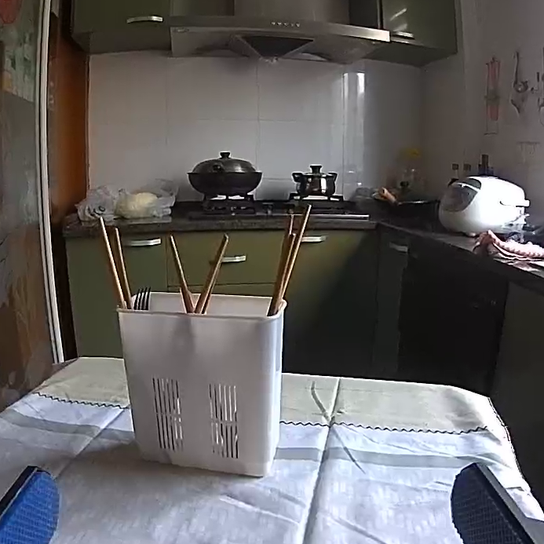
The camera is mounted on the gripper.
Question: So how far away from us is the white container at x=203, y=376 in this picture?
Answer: 41.3 centimetres.

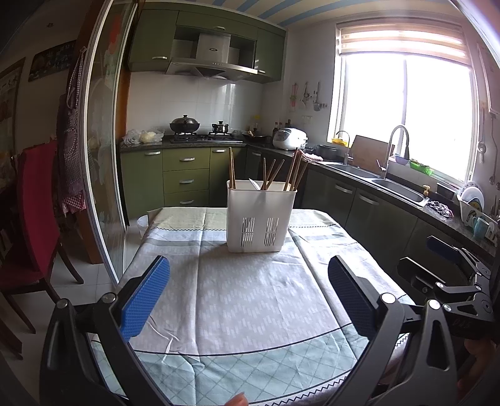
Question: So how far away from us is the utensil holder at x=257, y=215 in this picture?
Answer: 40.1 centimetres.

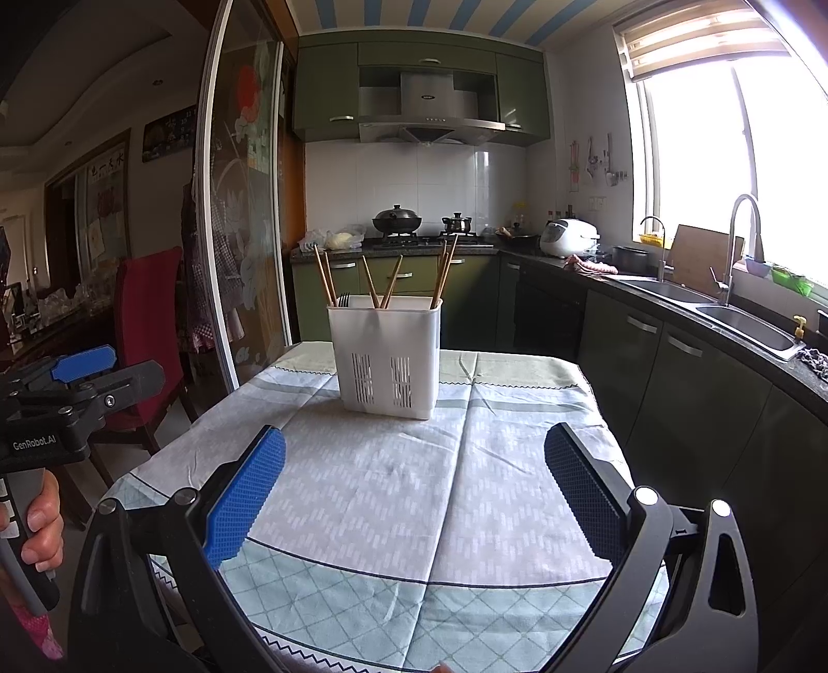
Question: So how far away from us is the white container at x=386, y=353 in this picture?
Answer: 40.1 centimetres.

